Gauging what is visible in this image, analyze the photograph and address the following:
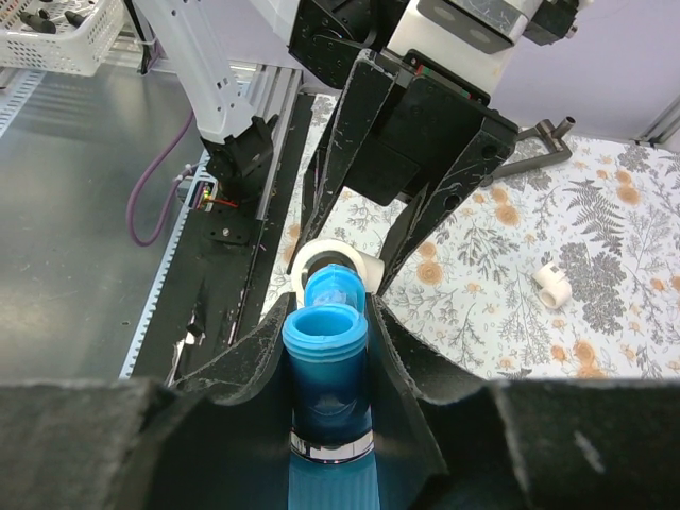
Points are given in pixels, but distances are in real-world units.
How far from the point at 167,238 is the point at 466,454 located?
64.4cm

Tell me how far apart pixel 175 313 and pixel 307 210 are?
0.389m

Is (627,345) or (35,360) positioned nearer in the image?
(35,360)

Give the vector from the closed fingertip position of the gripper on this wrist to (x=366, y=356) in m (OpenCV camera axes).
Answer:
(0.010, 0.010, -0.036)

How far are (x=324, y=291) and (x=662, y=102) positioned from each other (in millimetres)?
927

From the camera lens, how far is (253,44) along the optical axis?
2.601 ft

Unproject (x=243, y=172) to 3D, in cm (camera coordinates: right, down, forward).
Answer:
(-12.7, -11.3, 56.1)

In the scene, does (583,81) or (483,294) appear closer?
(483,294)

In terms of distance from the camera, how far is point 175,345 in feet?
1.795

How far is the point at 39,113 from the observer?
2.395ft

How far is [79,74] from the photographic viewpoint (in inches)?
30.39

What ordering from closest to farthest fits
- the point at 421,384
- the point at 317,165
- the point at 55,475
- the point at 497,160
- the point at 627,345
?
1. the point at 55,475
2. the point at 421,384
3. the point at 497,160
4. the point at 317,165
5. the point at 627,345

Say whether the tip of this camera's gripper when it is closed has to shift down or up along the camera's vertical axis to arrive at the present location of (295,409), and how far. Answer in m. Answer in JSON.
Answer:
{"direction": "down", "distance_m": 0.025}

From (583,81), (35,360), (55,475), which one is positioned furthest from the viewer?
(583,81)

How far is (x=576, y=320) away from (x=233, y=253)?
516 mm

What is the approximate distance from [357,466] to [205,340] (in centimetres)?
47.7

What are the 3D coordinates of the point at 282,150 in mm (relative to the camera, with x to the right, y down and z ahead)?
(-98, -186, 730)

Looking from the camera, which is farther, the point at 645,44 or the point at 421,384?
the point at 645,44

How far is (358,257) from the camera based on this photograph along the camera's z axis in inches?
8.11

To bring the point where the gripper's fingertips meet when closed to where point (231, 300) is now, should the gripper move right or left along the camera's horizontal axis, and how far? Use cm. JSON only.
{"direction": "left", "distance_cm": 14.8}

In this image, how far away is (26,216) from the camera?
0.629m

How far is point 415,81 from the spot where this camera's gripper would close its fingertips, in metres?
0.124

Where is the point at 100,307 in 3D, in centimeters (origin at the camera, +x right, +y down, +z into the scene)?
(-32.6, 7.0, 56.6)

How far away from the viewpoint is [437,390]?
69 millimetres

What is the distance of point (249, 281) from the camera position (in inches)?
23.78

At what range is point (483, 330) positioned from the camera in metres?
0.590

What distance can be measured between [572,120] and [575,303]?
326mm
